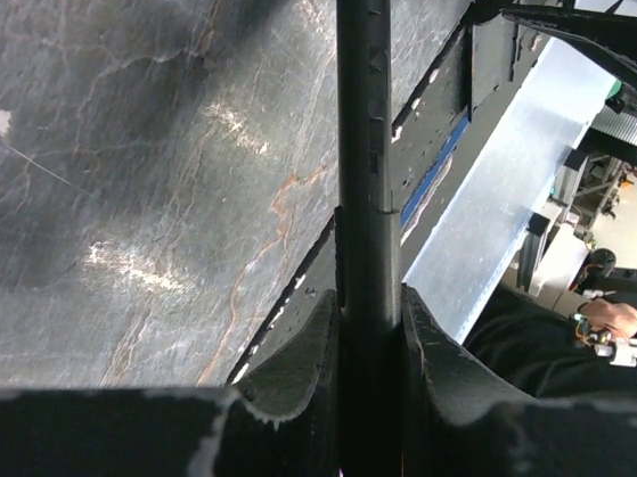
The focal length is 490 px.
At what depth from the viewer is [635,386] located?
83.7 centimetres

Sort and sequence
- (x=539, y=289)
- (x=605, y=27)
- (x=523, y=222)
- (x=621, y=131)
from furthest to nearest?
(x=621, y=131) > (x=539, y=289) > (x=523, y=222) > (x=605, y=27)

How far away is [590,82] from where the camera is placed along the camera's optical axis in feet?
1.804

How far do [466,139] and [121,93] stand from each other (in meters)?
0.215

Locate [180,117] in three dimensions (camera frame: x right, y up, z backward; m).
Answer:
(-0.032, 0.028, -0.118)

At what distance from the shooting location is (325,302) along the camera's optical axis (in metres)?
0.126

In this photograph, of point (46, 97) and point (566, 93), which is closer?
point (46, 97)

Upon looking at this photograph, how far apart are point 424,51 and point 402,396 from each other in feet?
0.470

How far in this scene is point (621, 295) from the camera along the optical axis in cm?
89.8

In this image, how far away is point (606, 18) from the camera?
160mm

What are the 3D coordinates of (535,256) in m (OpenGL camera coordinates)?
(0.357, -0.030, -0.774)

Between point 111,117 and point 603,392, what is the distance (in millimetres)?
1023

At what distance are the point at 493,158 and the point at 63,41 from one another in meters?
0.312

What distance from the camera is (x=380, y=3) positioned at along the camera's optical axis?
10.0 centimetres

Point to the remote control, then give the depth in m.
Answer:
[365,129], 0.100 m

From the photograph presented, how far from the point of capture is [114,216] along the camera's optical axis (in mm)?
117

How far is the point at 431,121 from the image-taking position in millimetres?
232

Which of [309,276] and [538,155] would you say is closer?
[309,276]
